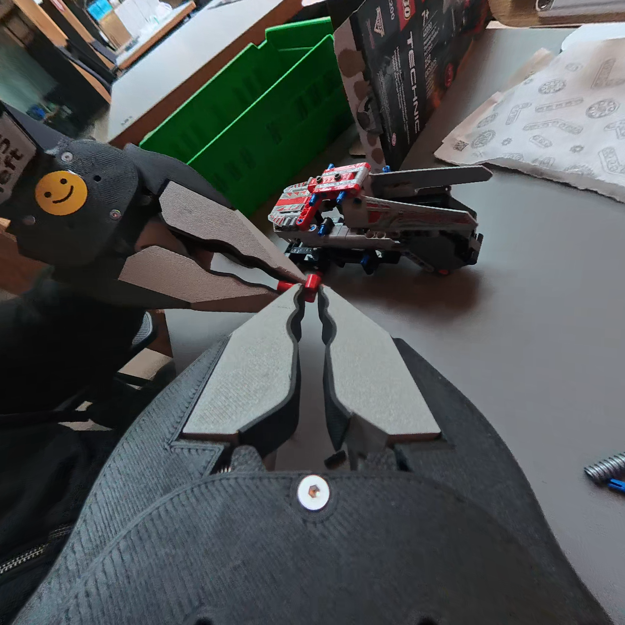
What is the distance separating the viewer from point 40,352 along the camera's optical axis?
0.29 m

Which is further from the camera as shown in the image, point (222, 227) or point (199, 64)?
point (199, 64)

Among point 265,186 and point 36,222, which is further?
point 265,186

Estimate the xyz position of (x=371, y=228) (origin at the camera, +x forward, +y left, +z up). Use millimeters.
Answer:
(190, -43, 61)

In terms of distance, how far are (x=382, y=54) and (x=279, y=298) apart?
24.1 centimetres

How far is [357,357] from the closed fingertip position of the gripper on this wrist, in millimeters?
74

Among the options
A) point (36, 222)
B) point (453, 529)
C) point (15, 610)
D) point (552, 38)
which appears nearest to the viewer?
point (453, 529)

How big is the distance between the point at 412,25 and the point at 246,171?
212 millimetres

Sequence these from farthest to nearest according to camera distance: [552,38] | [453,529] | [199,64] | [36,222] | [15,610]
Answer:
[199,64] > [552,38] > [15,610] > [36,222] > [453,529]

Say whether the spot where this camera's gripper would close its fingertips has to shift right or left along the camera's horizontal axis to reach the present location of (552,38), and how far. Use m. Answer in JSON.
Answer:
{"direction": "right", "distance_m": 0.270}

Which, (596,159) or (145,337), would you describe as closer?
(596,159)

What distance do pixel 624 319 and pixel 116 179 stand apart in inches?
12.08

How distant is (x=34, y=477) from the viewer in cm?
24.3

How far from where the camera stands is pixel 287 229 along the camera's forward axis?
22.3cm

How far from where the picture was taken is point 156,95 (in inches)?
26.10

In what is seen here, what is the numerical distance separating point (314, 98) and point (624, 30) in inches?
11.61

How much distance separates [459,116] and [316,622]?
409mm

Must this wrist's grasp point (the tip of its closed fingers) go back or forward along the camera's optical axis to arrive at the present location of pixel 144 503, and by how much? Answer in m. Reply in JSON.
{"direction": "back", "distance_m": 0.101}

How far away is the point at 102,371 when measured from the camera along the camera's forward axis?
0.36 metres

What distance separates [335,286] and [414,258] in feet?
0.26

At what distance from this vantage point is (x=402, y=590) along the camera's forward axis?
0.04m

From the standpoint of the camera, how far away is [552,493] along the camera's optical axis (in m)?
0.14

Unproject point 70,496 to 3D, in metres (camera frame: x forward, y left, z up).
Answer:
(0.229, 0.211, -0.161)

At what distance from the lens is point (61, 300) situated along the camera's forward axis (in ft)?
0.85

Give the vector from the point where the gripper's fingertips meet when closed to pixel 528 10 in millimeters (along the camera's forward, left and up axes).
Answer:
(77, -190, 251)

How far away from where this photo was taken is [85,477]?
0.801 ft

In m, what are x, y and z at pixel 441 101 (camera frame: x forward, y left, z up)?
(0.323, -0.159, 0.260)
